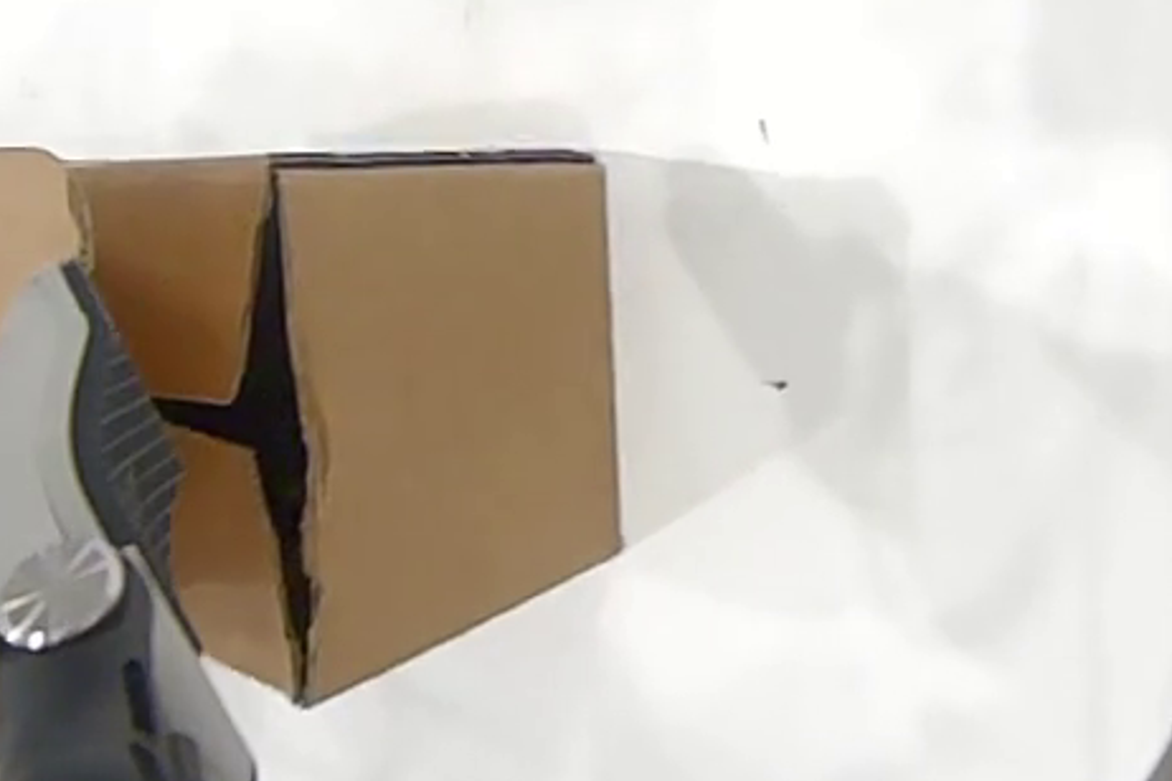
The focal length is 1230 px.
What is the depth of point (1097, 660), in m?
0.195
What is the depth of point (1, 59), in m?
0.360
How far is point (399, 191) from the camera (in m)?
0.193
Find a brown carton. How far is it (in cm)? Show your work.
Pixel: (371, 358)
Endpoints: (270, 682), (276, 158)
Apparent size = √((276 - 270)² + (682 - 158)²) = 524 px
Actual size ≈ 7.9 cm
Depth = focal length · actual size / apparent size = 1230 · 7.9 / 524 = 18.5 cm
